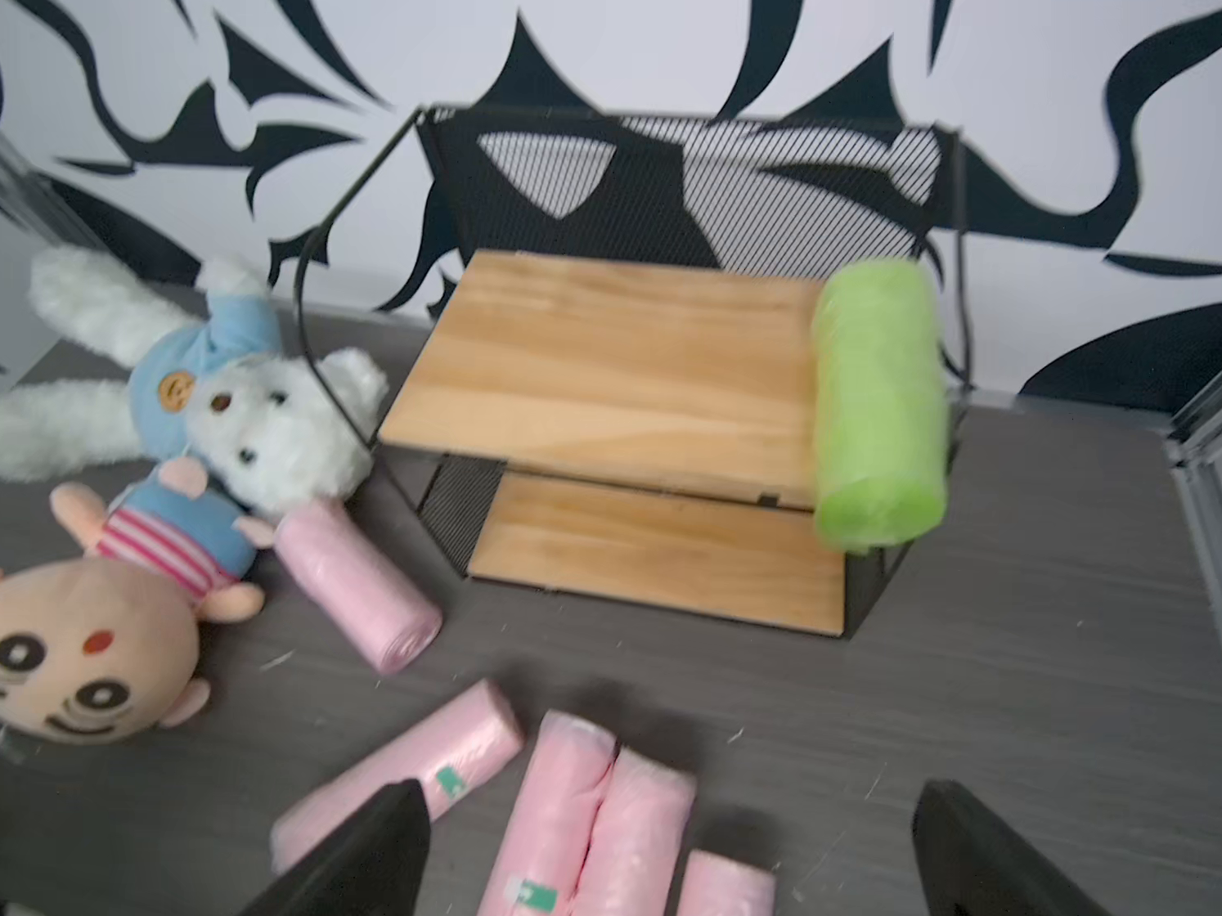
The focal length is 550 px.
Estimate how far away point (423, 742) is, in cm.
33.1
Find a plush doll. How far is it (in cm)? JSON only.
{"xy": [65, 642], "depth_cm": 32.6}
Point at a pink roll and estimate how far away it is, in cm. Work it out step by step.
Pixel: (380, 611)
Endpoints: (289, 513), (420, 652)
Span in the image = sqrt((420 - 289)**2 + (652 - 513)**2) = 191 px
Real span ~ 14.1 cm
Depth = focal length * real span / span in the image = 550 * 14.1 / 191 = 40.6 cm
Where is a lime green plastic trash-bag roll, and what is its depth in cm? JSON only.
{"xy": [882, 414], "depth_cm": 22.3}
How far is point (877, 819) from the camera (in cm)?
33.6
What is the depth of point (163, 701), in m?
0.36
